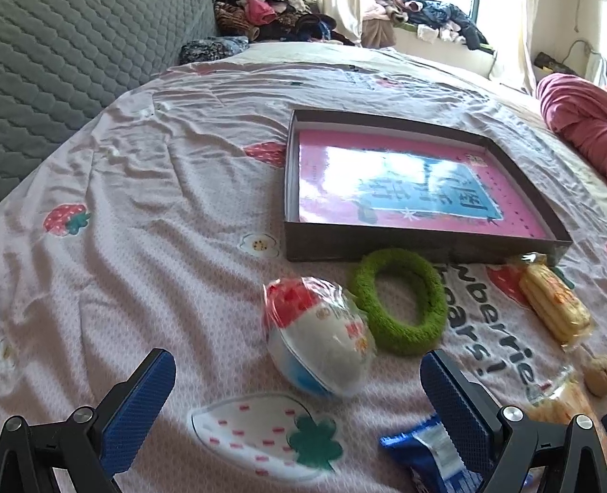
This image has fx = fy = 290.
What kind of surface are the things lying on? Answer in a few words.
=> A bed with a printed sheet
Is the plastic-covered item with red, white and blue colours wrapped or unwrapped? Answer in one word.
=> Wrapped
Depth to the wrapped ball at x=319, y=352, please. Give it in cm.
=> 12.7 centimetres.
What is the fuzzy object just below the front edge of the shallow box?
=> It is a fuzzy green ring.
